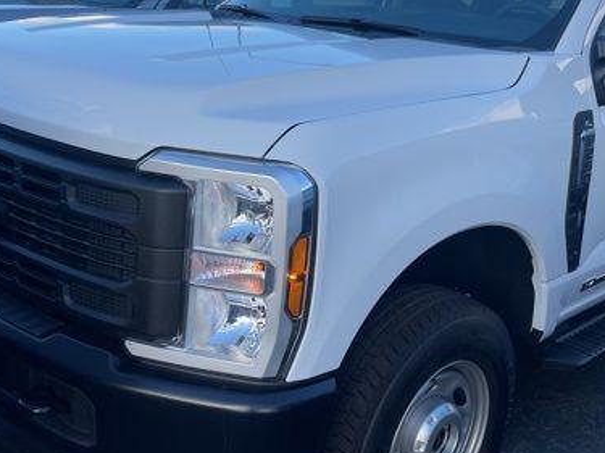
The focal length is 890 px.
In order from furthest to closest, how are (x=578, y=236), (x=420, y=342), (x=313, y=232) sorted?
1. (x=578, y=236)
2. (x=420, y=342)
3. (x=313, y=232)

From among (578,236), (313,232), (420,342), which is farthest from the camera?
(578,236)

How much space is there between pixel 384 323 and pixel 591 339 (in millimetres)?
1348

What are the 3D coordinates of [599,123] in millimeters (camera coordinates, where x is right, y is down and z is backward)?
(1000, -347, -2966)

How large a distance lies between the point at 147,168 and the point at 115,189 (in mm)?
93

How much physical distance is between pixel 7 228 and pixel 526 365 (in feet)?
6.26

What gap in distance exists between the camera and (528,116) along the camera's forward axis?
105 inches

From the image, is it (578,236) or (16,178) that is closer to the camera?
(16,178)

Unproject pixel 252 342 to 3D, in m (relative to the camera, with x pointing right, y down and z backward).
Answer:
(-0.11, 0.26, -2.05)

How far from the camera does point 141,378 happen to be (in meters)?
2.10

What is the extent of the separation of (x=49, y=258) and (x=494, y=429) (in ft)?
4.87

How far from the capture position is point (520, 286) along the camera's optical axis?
2.94 meters

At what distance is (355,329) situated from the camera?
219 cm

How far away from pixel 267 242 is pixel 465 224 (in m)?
0.72

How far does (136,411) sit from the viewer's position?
2093 mm

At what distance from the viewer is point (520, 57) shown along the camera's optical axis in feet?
9.09

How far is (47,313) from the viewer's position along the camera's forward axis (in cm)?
235

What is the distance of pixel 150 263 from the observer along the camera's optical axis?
2.03 m

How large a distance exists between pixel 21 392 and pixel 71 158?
644 mm

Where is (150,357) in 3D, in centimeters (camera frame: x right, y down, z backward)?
(-35, 30, -211)

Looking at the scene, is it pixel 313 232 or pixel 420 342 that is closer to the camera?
pixel 313 232

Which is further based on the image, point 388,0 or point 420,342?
point 388,0

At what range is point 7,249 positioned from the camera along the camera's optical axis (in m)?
2.37
